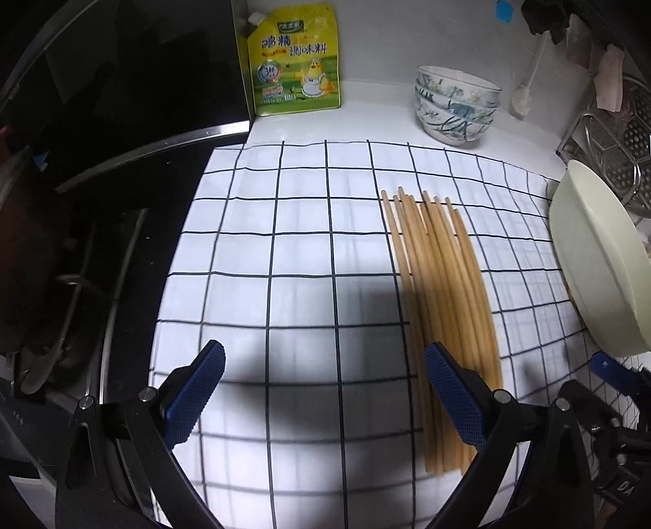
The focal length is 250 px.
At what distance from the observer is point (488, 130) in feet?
1.091

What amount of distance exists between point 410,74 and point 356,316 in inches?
15.00

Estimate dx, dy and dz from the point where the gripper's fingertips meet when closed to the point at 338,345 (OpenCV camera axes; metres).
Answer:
(0.009, 0.014, 0.032)

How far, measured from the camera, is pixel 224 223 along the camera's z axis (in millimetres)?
201

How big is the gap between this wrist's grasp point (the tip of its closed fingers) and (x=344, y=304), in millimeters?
49

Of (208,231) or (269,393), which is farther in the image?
(208,231)

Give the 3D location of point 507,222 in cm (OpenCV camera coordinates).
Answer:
(20.4, -5.6, 22.0)

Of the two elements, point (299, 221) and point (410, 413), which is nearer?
point (410, 413)

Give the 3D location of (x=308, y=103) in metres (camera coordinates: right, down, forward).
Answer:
(-0.024, -0.246, 0.300)

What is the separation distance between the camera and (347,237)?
203 mm

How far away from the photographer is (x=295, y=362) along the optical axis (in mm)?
156

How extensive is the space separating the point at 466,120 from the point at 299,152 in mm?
208

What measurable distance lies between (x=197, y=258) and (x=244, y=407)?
0.118m

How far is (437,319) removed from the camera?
0.170m

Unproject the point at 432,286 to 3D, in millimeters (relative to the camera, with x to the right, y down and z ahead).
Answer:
(84, 10, 182)

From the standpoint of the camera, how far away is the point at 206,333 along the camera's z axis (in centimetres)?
15.7

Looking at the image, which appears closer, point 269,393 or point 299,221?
point 269,393

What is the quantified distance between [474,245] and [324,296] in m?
0.149

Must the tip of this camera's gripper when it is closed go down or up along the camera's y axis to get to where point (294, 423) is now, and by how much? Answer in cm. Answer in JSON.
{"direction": "down", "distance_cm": 6.1}

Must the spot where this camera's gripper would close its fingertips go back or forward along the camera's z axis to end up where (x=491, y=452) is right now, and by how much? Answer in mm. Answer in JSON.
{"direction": "back", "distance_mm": 90}

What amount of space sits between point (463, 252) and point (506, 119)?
386mm

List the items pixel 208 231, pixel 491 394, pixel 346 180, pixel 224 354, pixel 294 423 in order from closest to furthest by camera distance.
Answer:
1. pixel 491 394
2. pixel 224 354
3. pixel 294 423
4. pixel 208 231
5. pixel 346 180

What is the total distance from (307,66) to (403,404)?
15.75 inches

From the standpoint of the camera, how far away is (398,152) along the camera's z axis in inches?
9.60

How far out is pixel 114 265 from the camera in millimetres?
187

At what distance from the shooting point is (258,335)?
0.163m

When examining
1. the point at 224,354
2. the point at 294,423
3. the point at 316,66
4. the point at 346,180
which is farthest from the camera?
the point at 316,66
